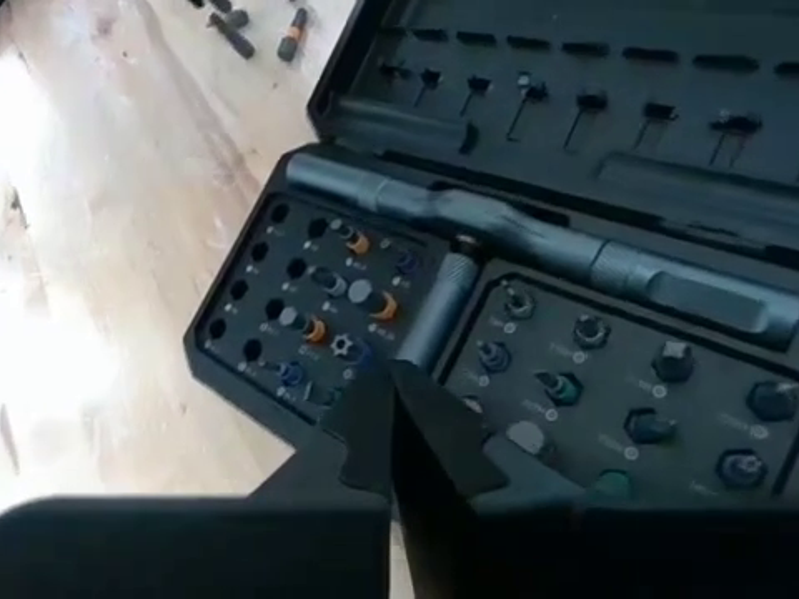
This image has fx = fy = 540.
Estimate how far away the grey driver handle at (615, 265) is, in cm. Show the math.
Real size ≈ 14.1 cm
Edges: (293, 160), (796, 325)
Apparent size = √((796 - 293)² + (325 - 160)²) = 529 px
Depth = focal length · real size / apparent size = 540 · 14.1 / 529 = 14.4 cm
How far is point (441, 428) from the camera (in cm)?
7.5
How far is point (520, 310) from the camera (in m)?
0.13
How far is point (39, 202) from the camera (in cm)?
31.6
